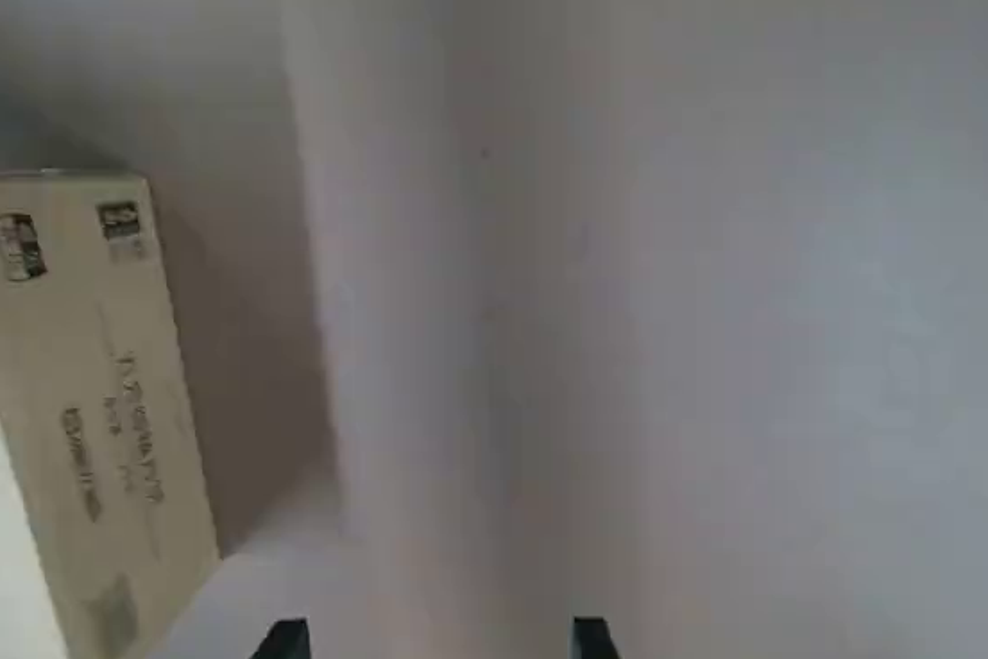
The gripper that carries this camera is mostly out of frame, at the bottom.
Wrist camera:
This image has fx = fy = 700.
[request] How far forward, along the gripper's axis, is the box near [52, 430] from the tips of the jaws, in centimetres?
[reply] approximately 27 cm
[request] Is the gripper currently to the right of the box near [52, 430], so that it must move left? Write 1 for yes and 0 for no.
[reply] 1
